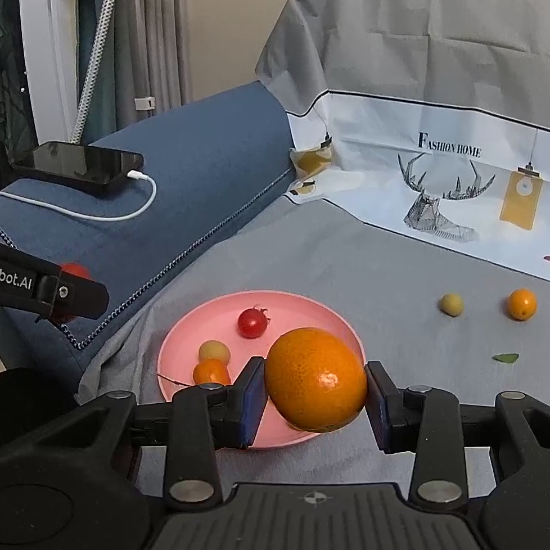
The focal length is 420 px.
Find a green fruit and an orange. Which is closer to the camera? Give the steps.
Green fruit: pixel (450, 303), depth ≈ 49.0 cm
Orange: pixel (315, 382), depth ≈ 12.3 cm
Compare the depths: 12.3 < 49.0
Closer to the camera: orange
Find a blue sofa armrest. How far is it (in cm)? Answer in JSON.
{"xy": [215, 153], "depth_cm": 54.1}
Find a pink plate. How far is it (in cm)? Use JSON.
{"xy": [212, 321], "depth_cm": 44.2}
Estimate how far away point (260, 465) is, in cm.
32.3
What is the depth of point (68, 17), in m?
0.797
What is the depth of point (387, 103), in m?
0.708
